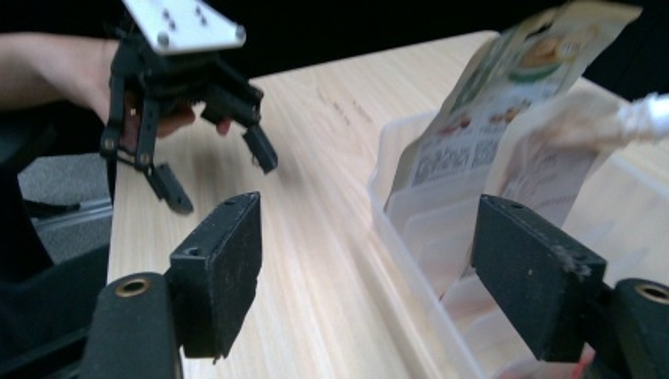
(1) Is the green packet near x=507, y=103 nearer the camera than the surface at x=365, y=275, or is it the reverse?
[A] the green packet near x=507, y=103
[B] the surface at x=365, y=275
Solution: A
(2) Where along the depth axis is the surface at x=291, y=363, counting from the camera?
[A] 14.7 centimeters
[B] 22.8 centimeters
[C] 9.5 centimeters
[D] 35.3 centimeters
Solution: B
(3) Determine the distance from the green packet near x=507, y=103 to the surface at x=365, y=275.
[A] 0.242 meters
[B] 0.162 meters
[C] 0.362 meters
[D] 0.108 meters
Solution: B
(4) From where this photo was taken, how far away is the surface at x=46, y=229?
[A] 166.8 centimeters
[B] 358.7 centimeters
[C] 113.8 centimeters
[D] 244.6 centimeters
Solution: C
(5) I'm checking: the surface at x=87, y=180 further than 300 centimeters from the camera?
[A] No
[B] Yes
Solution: A
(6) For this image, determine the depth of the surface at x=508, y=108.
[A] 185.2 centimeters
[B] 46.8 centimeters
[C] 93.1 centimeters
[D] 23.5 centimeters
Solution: D
